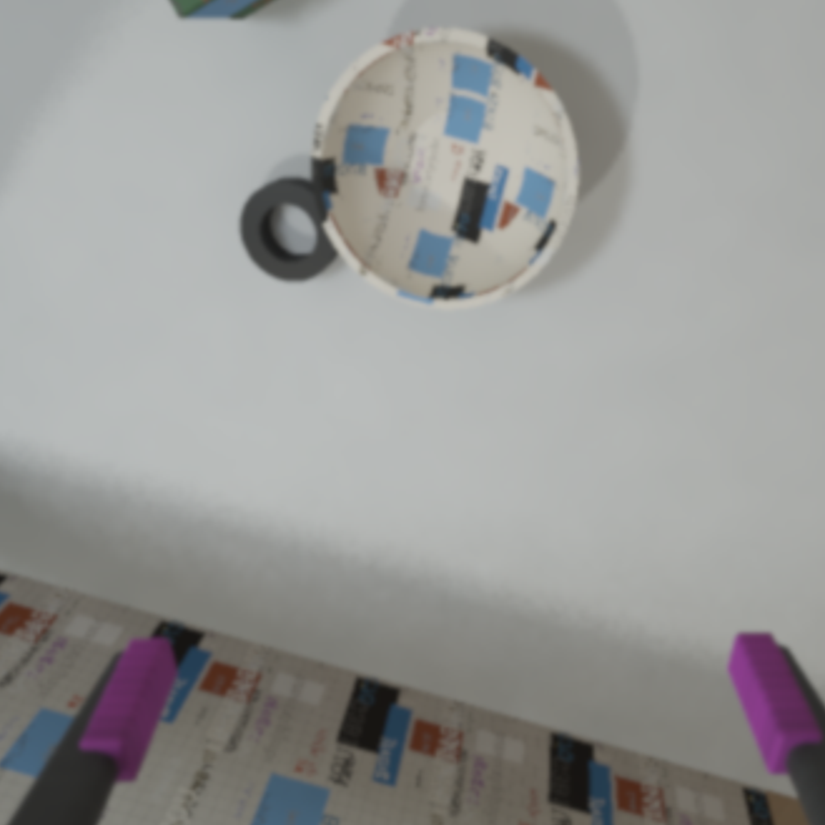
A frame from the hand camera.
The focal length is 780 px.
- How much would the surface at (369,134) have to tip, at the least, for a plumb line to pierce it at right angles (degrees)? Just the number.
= 51
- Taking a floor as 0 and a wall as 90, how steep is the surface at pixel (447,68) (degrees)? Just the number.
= 53
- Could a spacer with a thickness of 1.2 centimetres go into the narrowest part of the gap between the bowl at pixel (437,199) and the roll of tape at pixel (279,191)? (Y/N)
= Y
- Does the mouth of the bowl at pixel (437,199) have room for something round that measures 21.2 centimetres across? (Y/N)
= N
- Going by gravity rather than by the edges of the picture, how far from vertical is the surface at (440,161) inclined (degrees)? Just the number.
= 90
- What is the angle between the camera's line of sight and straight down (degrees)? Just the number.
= 28
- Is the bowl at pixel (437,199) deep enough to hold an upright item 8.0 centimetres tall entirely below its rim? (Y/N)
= N
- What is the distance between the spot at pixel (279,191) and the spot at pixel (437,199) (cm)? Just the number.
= 8.5
